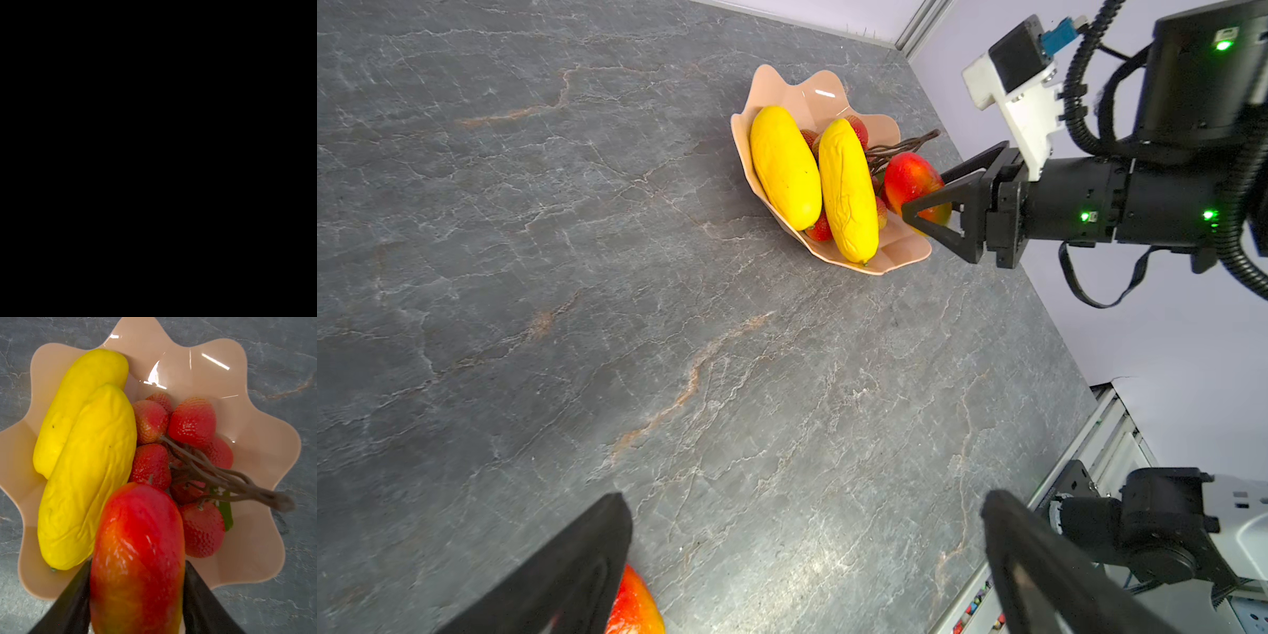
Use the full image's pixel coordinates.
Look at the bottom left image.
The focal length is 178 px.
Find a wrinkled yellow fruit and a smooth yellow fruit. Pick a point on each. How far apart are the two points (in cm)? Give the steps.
Wrinkled yellow fruit: at (90, 470), depth ≈ 10.4 cm
Smooth yellow fruit: at (72, 399), depth ≈ 13.8 cm
Difference in the image plane ≈ 5.7 cm
Depth difference = 13.8 - 10.4 = 3.4 cm
Straight-line distance = √(difference in the image plane² + depth difference²) = √(5.7² + 3.4²) = 6.6 cm
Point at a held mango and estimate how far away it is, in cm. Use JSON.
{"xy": [138, 555], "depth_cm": 6.9}
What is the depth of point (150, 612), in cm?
6.7
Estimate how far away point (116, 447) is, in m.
0.11
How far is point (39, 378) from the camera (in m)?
0.16
